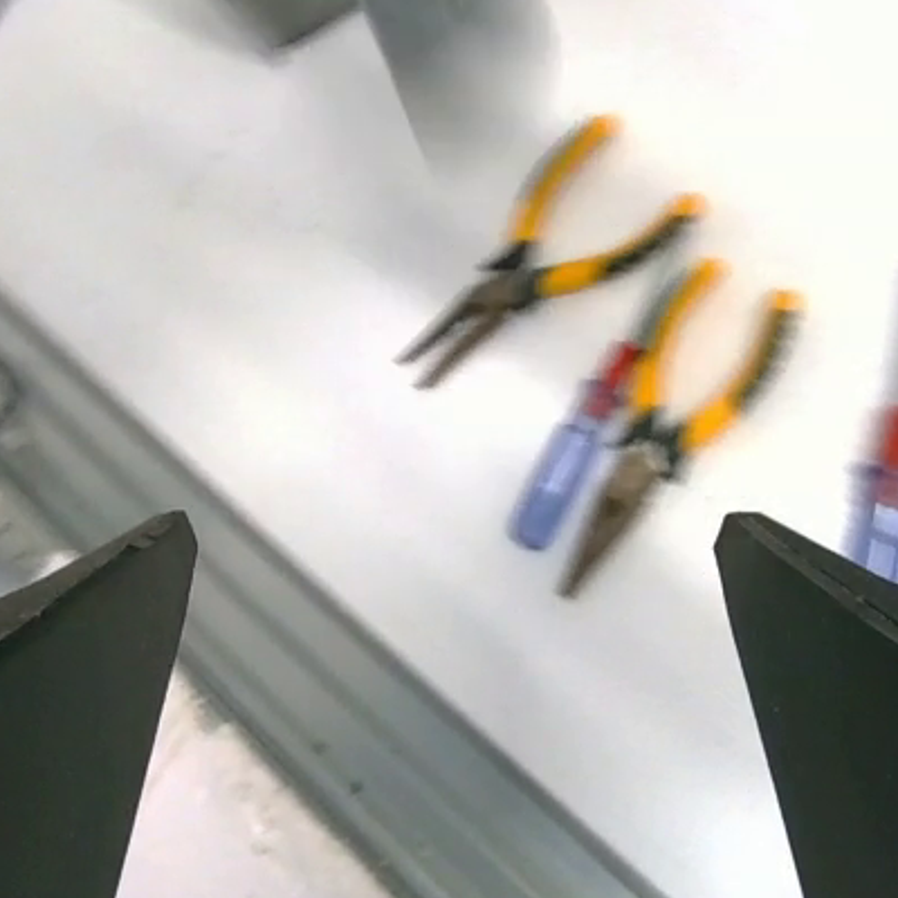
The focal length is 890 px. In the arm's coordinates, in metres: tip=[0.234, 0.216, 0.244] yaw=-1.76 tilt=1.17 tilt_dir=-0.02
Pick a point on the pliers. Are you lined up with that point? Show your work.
Pliers: pixel (521, 286)
Where the gripper would land, going straight down: (674, 610)
Gap right in the image ≈ -0.060 m
Gap up in the image ≈ 0.154 m
Image right, in the arm's axes = (cos(yaw), sin(yaw)) = (cos(-1.76), sin(-1.76)) = (-0.188, -0.982)
Image up, in the arm's axes = (-sin(yaw), cos(yaw)) = (0.982, -0.188)
Move = gap right * image right + gap up * image up = -0.060 * (-0.188, -0.982) + 0.154 * (0.982, -0.188) = (0.163, 0.030) m
Goal = tip + move = (0.234, 0.216) + (0.163, 0.030) = (0.397, 0.246) m
Length of the move = sqrt(0.163^2 + 0.030^2) = 0.166 m
Lined up (within 0.02 m)? 0.166 >= 0.02, so no
